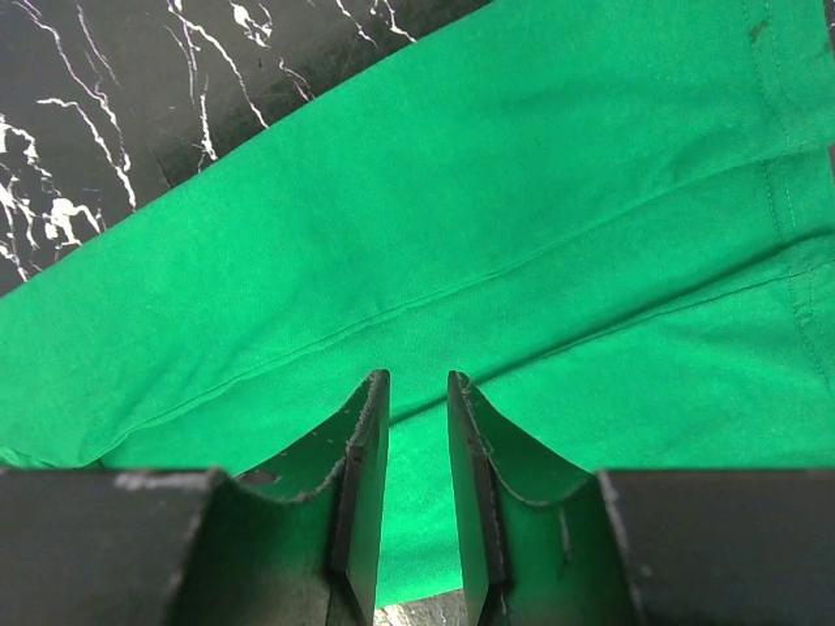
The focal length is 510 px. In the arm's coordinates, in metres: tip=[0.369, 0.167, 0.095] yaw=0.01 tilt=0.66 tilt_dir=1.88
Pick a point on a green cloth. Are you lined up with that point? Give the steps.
Green cloth: at (566, 202)
Spot straight below the gripper: (461, 319)
Offset right in the image ~ 0.043 m
Offset up in the image ~ 0.051 m
Image right, in the arm's axes = (cos(yaw), sin(yaw)) = (cos(0.01), sin(0.01)) = (1.000, 0.010)
Image up, in the arm's axes = (-sin(yaw), cos(yaw)) = (-0.010, 1.000)
Move = offset right * image right + offset up * image up = 0.043 * (1.000, 0.010) + 0.051 * (-0.010, 1.000) = (0.042, 0.051) m
Goal = tip + move = (0.369, 0.167) + (0.042, 0.051) = (0.411, 0.218) m
Distance to move = sqrt(0.042**2 + 0.051**2) = 0.066 m
Lined up (within 0.02 m)? 0.066 >= 0.02, so no
